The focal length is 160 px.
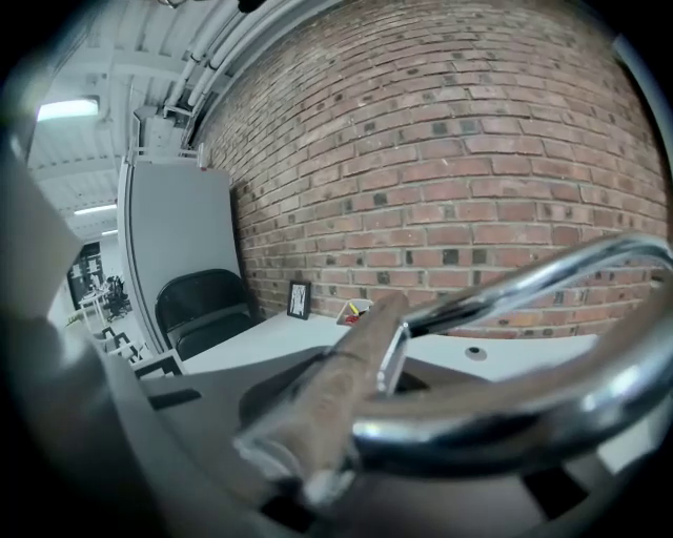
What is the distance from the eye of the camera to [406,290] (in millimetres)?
449

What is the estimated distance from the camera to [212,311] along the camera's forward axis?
600 mm

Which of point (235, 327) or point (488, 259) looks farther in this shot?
point (235, 327)

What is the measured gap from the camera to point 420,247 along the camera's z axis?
406 mm

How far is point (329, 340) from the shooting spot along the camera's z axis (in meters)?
0.47

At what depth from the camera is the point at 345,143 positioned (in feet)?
1.43

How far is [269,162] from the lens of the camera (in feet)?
2.01

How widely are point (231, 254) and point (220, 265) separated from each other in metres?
0.09

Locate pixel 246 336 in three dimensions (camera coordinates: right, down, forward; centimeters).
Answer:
(-34.3, 24.9, 50.5)

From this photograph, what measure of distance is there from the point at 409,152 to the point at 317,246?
0.42 metres

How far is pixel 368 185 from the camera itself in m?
0.44

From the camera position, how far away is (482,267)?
33.2cm

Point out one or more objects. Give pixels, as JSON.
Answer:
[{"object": "rods", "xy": [526, 285]}]

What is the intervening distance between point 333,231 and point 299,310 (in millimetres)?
346

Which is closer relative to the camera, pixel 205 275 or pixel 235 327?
pixel 205 275

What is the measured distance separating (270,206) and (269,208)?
0.042 feet

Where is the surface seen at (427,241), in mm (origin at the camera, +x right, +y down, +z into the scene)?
(234, -75, 393)

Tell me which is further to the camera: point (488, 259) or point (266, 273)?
point (266, 273)
